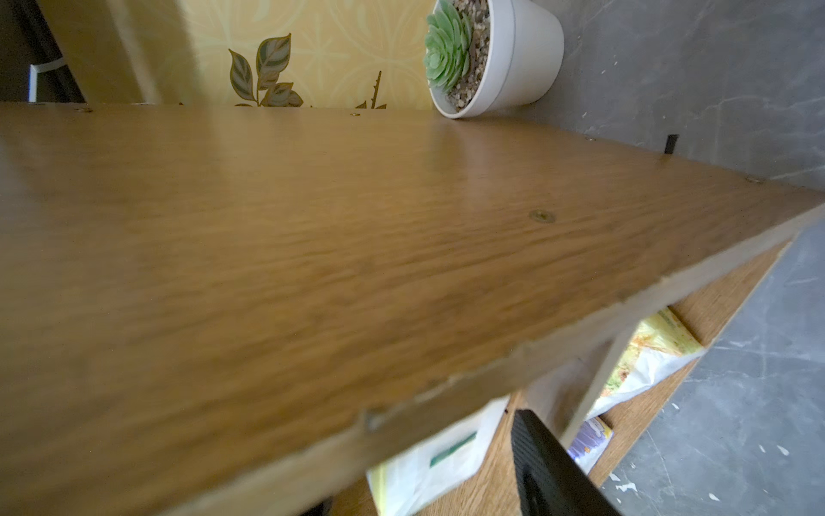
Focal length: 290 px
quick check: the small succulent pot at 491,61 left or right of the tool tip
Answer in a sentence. Relative to the gripper, the small succulent pot at 491,61 is on the right.
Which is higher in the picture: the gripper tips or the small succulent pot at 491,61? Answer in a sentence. In the picture, the small succulent pot at 491,61 appears higher than the gripper tips.
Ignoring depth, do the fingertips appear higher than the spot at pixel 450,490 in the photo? Yes.
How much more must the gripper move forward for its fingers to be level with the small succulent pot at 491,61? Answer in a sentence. Moving straight along its axis, the tool tip reaches the level of the small succulent pot at 491,61 after 17.8cm.
